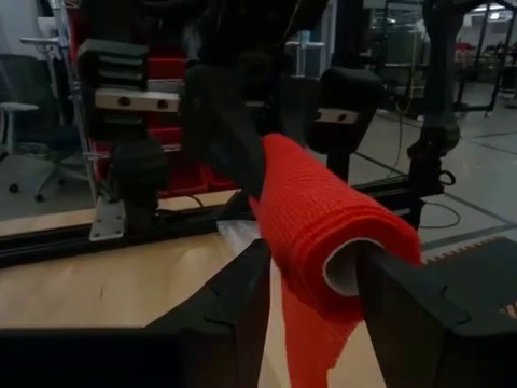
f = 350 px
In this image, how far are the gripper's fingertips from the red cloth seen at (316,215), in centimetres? 1.5
